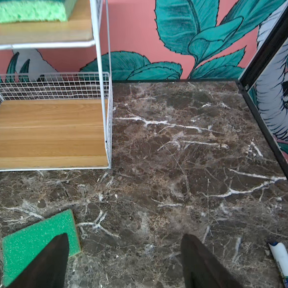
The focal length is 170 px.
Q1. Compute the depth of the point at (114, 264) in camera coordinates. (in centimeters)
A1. 26.7 cm.

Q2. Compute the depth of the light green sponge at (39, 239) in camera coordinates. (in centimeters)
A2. 25.3 cm.

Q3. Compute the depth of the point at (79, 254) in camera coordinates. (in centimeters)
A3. 26.7 cm.

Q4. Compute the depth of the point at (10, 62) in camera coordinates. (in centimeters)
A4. 45.1 cm.

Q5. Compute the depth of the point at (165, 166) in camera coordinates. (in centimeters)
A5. 37.4 cm.

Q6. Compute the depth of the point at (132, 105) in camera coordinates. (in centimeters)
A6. 46.0 cm.

